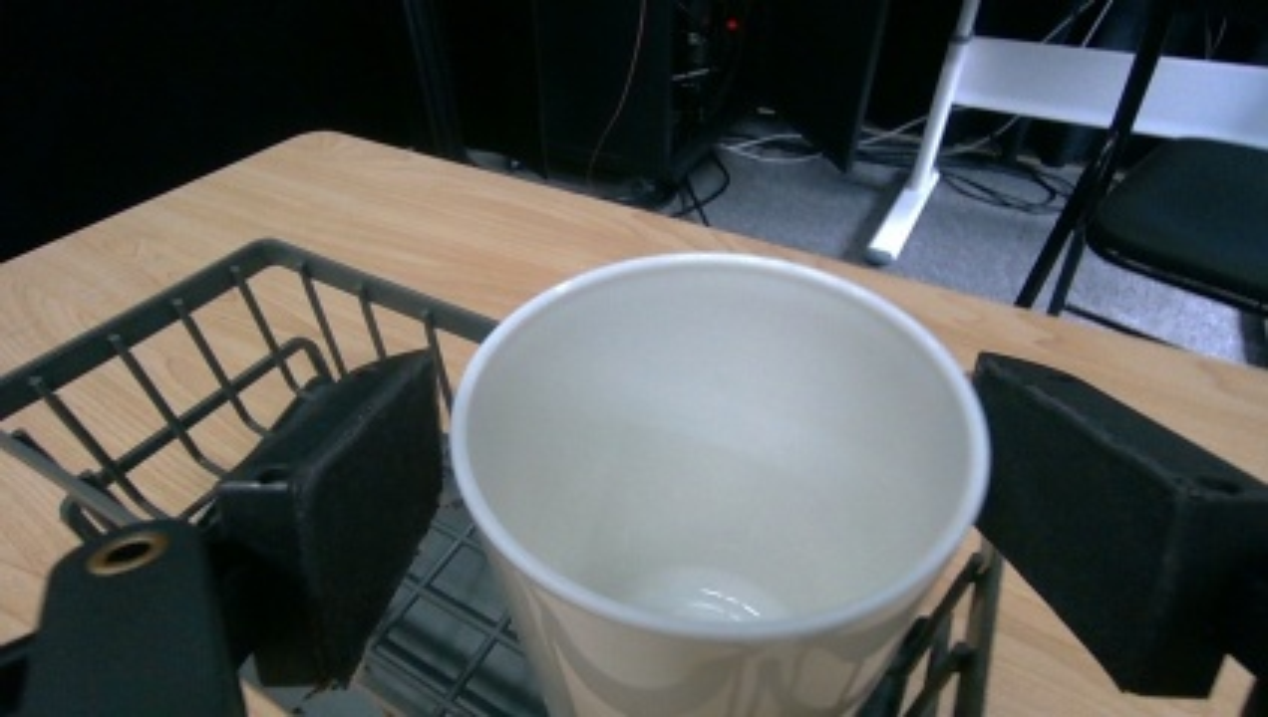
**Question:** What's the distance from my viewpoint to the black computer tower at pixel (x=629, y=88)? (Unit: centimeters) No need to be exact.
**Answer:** 140

